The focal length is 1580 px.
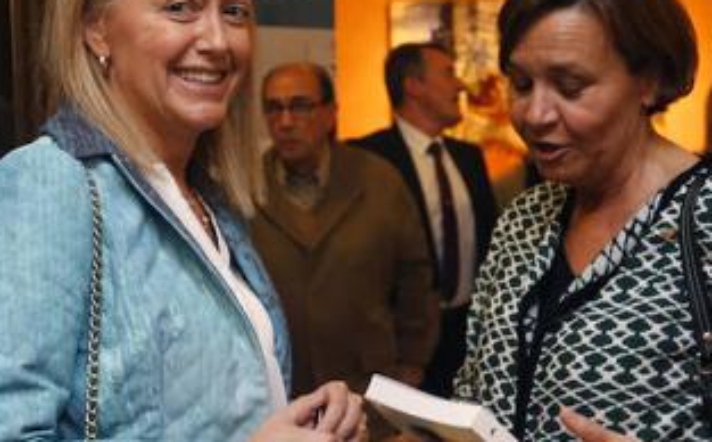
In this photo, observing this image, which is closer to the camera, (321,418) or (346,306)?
(321,418)

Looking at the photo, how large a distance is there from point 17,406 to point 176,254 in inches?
10.2

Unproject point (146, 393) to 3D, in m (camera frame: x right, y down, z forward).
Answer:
(-0.20, 0.17, 1.53)

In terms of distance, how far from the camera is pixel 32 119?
9.44 feet

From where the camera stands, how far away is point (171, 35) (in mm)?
1655

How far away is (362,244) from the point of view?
4.83 meters

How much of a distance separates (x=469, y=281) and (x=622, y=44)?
3.79 m

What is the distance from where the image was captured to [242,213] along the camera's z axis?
193 centimetres

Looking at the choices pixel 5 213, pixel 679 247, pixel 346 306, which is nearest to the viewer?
pixel 5 213

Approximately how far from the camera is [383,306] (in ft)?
16.0

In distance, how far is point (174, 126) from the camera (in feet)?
5.62

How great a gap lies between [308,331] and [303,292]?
12cm

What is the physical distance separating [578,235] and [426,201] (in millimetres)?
3735

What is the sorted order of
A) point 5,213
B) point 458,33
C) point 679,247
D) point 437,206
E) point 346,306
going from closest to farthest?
point 5,213, point 679,247, point 346,306, point 437,206, point 458,33

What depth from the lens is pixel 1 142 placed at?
9.34ft

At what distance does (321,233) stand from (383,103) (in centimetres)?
605

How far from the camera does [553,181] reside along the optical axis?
2012 mm

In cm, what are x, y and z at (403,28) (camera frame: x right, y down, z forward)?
(32, -130, 1075)

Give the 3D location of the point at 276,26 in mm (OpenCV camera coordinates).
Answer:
(-269, -658, 5407)

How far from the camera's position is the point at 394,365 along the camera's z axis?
16.2ft

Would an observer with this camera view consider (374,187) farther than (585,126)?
Yes

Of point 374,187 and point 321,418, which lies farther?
point 374,187

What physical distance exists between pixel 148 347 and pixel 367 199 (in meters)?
3.39
